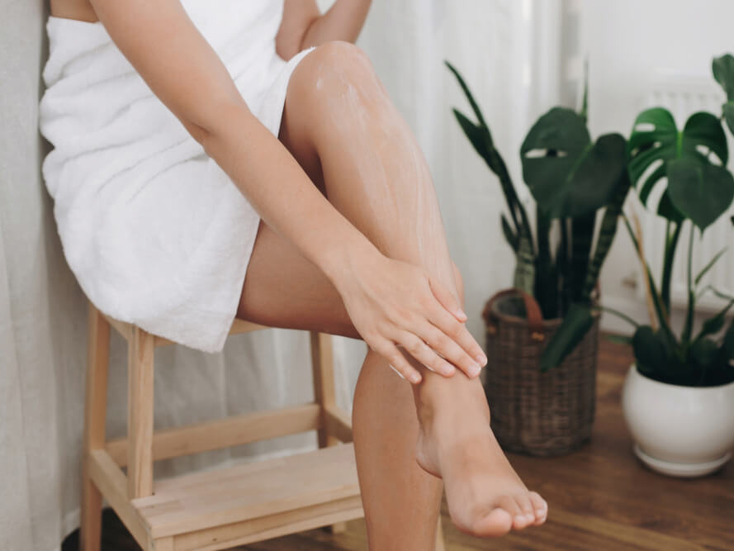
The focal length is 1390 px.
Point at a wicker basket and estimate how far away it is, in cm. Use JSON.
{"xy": [532, 389], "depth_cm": 291.2}
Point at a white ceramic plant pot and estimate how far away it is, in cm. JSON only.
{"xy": [684, 422], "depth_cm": 275.2}
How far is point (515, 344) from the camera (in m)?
2.904
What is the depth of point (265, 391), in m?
2.740
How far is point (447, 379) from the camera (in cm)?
191.7
